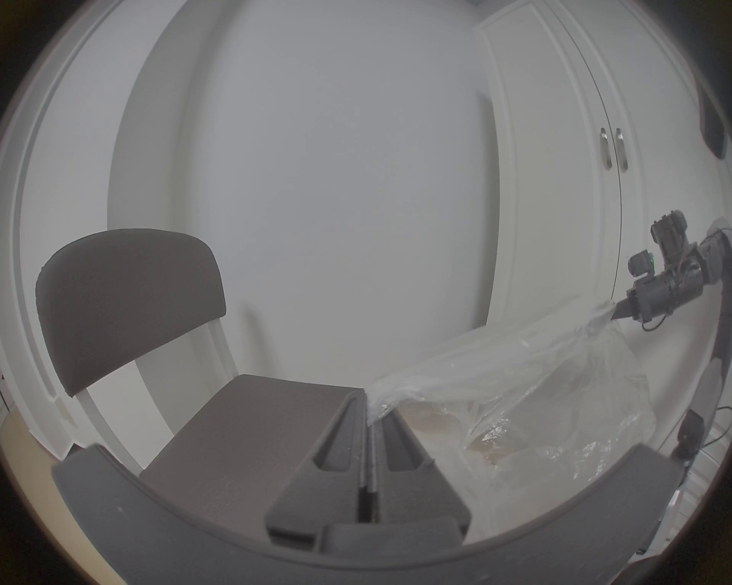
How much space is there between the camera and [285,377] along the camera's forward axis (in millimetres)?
677

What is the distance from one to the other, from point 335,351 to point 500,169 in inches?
35.03

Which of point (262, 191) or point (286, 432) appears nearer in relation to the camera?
point (286, 432)

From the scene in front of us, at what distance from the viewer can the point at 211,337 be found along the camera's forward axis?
15.83 inches

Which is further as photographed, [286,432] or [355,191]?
[355,191]

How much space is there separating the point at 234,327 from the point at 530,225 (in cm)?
100.5

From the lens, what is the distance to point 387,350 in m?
0.81

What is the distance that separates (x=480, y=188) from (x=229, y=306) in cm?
111.7

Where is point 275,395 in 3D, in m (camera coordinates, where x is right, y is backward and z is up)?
(-0.204, -0.384, -0.227)

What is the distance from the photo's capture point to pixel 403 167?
2.082 feet

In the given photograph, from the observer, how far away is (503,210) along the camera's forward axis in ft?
1.84

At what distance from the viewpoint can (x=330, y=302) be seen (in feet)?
2.20

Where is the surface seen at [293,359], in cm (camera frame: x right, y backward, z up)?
(-27.0, -67.6, -24.4)

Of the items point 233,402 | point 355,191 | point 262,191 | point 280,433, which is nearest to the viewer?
point 280,433

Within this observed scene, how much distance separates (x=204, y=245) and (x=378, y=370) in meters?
0.76

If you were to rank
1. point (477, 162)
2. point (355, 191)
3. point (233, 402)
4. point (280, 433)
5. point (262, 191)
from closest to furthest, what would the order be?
point (280, 433), point (233, 402), point (262, 191), point (355, 191), point (477, 162)

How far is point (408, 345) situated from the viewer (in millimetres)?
842

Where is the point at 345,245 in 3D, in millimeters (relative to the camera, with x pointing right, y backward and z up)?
(-71, -640, 159)

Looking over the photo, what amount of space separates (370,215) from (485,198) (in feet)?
1.97

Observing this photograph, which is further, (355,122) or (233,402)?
(355,122)

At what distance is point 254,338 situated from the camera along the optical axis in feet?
1.99

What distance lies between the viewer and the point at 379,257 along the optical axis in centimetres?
69.2

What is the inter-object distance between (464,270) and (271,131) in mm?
924
